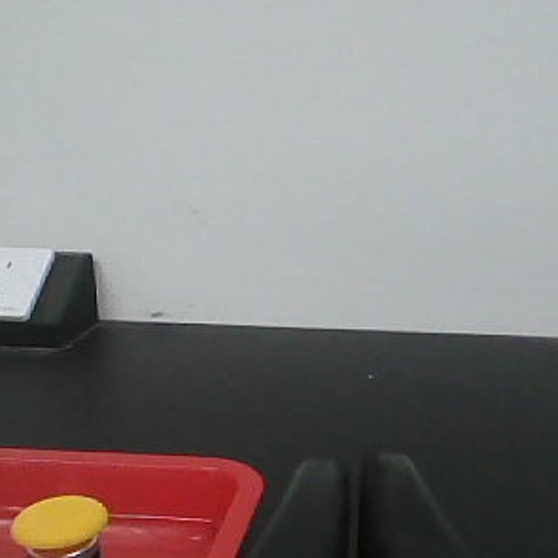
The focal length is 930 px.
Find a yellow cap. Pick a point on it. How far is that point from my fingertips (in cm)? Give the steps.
Where the fingertips would meet: pixel (354, 525), depth ≈ 12.0 cm
Yellow cap: pixel (65, 521), depth ≈ 39.1 cm
Forward = object depth − fingertip depth = 39.1 − 12.0 = 27.1 cm
Right of the fingertips ≈ -12.0 cm
Down from the fingertips ≈ 6.5 cm
Total distance = √(forward² + right² + down²) = √(27.1² + (-12.0)² + 6.5²) = 30.3 cm
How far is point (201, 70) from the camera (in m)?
0.848
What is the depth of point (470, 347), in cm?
84.7
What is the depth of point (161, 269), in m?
0.908
